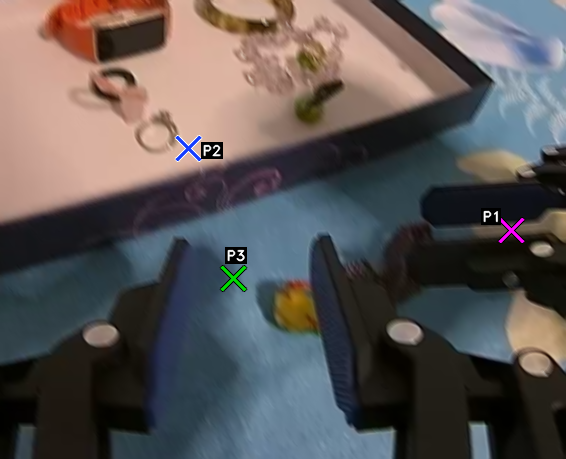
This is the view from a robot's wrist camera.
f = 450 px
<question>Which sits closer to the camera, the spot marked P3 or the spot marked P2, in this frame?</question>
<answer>The spot marked P3.</answer>
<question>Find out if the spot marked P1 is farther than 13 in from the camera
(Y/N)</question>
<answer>N.</answer>
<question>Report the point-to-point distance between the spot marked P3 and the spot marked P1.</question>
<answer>5.4 in.</answer>
